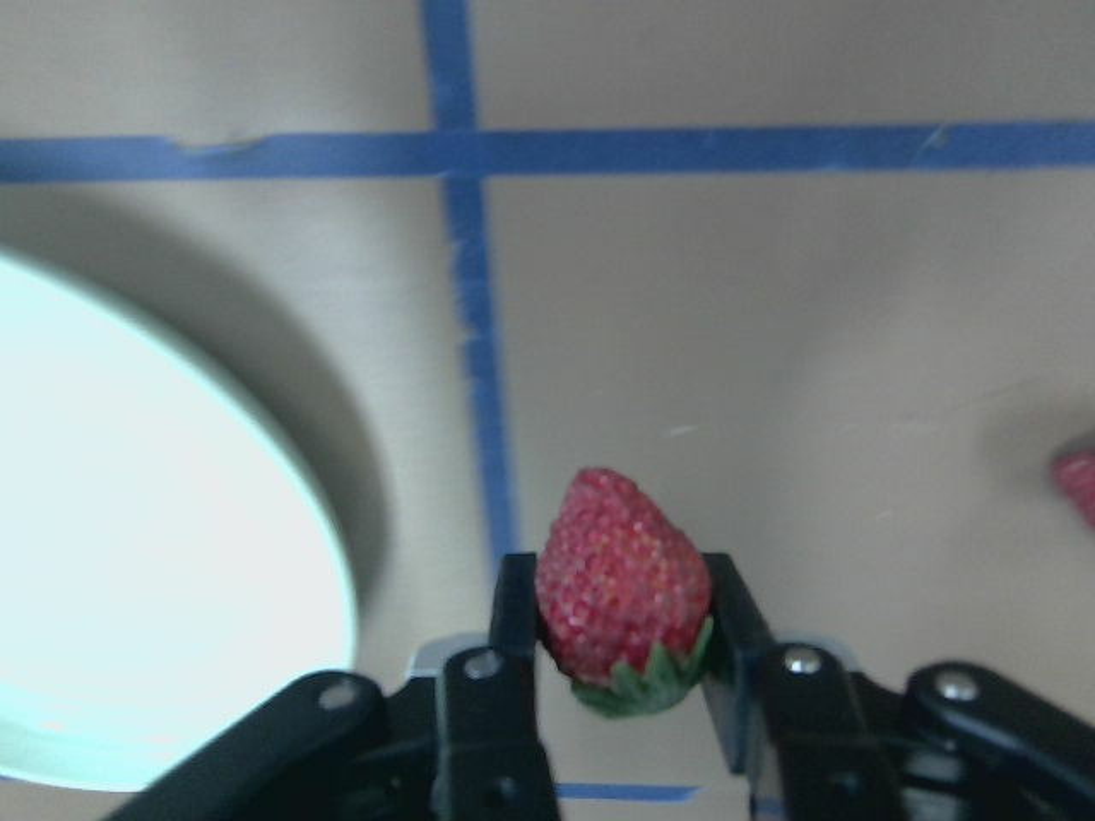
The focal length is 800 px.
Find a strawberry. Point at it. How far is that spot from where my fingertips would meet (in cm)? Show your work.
Where the fingertips would meet: pixel (618, 602), depth: about 15.9 cm
Strawberry: pixel (625, 551), depth: about 12.6 cm
Forward = object depth - fingertip depth = 12.6 - 15.9 = -3.3 cm
Right of the fingertips: about -0.1 cm
Down from the fingertips: about -1.6 cm
Distance = sqrt(forward^2 + right^2 + down^2) = sqrt((-3.3)^2 + (-0.1)^2 + (-1.6)^2) = 3.7 cm
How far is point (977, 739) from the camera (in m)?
0.10
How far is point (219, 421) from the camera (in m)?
0.19
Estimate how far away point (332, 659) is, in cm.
22.7
